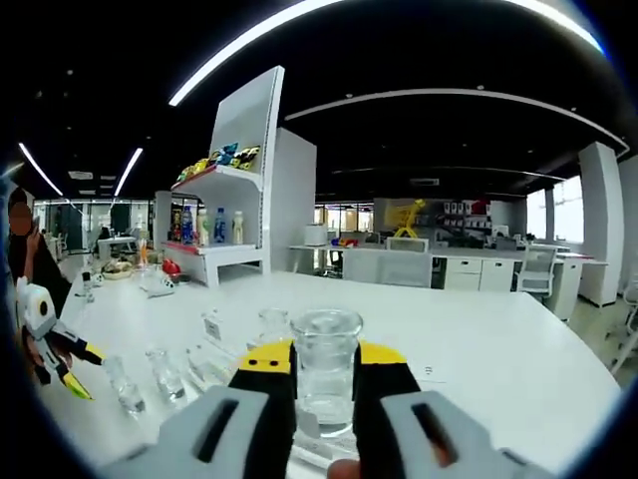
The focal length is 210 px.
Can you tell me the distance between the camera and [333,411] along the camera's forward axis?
0.289ft

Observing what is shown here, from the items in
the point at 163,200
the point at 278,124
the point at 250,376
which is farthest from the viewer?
the point at 163,200

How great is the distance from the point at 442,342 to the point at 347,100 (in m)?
2.848

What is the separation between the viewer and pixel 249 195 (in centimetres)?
108.1

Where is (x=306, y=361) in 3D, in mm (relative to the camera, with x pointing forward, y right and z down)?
(92, -10, 60)

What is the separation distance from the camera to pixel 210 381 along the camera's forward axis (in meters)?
0.226

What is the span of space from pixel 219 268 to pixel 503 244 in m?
5.382

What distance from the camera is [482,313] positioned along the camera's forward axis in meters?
0.519

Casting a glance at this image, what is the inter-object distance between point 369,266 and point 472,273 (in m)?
1.487

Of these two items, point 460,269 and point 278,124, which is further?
point 278,124

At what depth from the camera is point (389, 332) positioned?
19.18 inches

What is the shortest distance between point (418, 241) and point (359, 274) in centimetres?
118.6

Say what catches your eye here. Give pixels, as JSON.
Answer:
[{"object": "clear reagent bottle", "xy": [325, 369]}]

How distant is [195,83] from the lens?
1442mm

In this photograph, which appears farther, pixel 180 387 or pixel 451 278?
pixel 451 278

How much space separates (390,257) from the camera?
1.005m

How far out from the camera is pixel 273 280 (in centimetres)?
97.8

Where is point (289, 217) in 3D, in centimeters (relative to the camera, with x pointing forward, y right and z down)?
(310.3, -56.5, -34.7)
